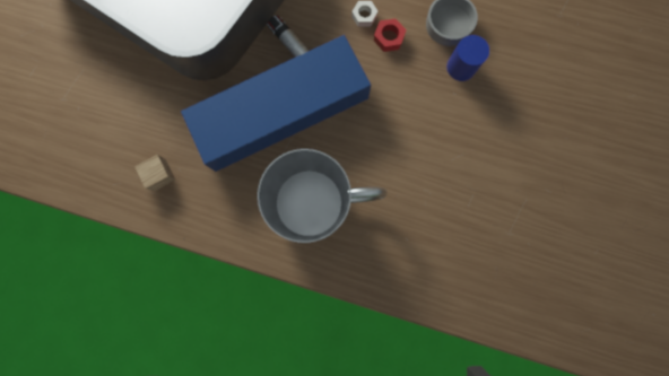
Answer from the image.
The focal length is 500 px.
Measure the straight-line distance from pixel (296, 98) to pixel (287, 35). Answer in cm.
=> 9.3 centimeters
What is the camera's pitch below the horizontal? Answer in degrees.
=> 83°
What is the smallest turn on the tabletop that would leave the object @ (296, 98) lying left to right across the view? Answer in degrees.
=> 26°
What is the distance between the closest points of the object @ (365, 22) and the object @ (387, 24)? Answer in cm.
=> 0.9 centimeters
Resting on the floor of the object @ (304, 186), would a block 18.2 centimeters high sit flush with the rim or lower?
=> no
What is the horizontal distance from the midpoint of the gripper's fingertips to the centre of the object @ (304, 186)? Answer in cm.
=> 9.4 centimeters
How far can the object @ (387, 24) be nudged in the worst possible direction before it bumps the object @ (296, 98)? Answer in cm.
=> 3.8 centimeters
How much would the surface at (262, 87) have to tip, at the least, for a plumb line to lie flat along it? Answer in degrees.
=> 90°
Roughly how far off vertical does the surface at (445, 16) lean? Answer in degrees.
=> 90°
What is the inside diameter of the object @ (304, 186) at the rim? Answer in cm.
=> 8.5 centimeters
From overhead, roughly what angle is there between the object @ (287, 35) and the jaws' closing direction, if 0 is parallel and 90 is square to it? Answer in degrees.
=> 53°
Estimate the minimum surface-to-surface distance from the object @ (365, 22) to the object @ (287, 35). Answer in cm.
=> 6.6 centimeters
